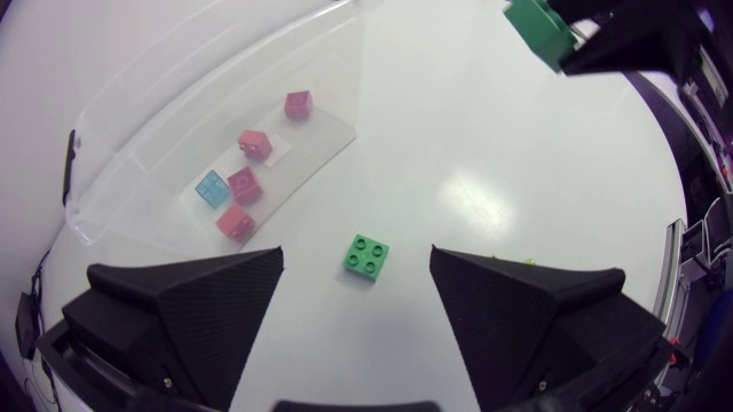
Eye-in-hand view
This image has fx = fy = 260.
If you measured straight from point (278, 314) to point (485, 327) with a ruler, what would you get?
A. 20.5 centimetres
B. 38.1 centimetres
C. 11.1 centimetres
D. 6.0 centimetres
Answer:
A. 20.5 centimetres
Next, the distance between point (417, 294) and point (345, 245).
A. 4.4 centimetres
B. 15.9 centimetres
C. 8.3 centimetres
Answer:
C. 8.3 centimetres
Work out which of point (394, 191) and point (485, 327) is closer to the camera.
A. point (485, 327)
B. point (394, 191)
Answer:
A. point (485, 327)
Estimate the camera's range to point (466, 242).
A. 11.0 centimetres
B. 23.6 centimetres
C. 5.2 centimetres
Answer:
B. 23.6 centimetres
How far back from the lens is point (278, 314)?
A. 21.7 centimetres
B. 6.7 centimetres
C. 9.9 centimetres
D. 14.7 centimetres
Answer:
A. 21.7 centimetres
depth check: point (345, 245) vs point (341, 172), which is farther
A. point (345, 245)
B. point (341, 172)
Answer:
B. point (341, 172)
